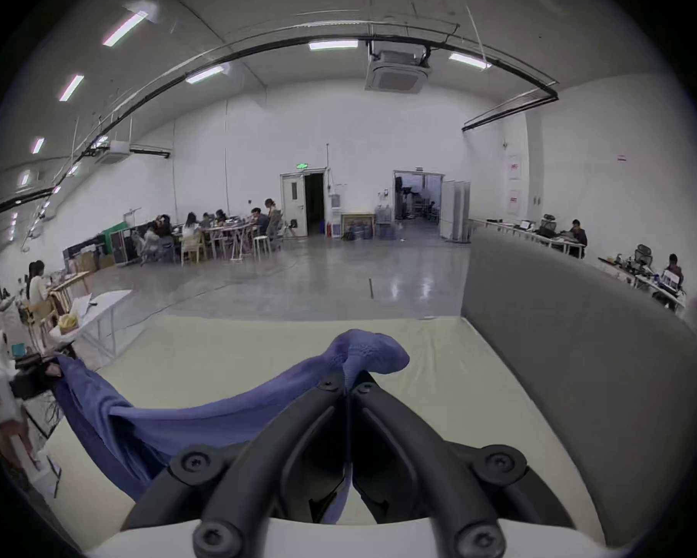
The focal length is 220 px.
Which is the more distant of the spot at (215,362) and the spot at (276,268)? Answer in JSON.
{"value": "spot at (276,268)"}
Is the spot at (443,280) or the spot at (499,144) the nearer one? Answer in JSON.
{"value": "spot at (443,280)"}
How much distance separates the camera from the spot at (445,216) (meters)? Answer in JSON.
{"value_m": 6.25}
depth of the spot at (271,119)
Measure in meters. Answer in JSON.
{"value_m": 5.60}
What's the camera's distance to the spot at (446,211) (meters)? Answer in JSON.
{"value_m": 6.18}
